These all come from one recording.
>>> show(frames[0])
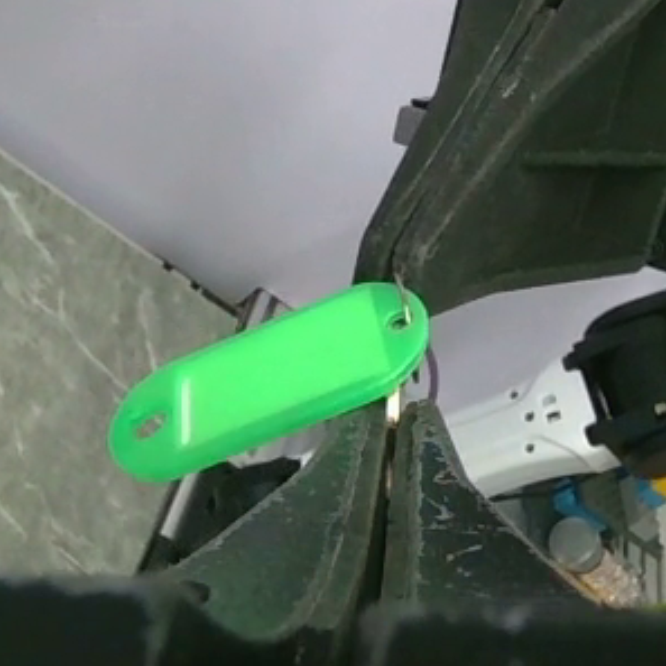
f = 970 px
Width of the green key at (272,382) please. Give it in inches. 0.6in
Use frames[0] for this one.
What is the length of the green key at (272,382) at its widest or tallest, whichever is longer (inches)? 1.9in
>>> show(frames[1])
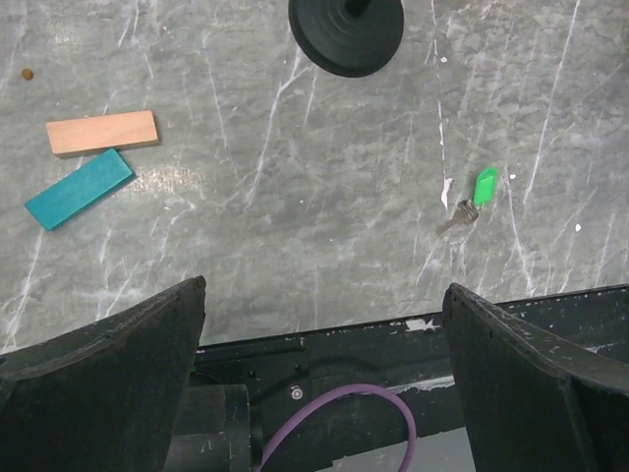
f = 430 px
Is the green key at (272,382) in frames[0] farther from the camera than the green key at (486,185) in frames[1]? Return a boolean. false
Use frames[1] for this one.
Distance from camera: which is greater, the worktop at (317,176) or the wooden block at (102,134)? the worktop
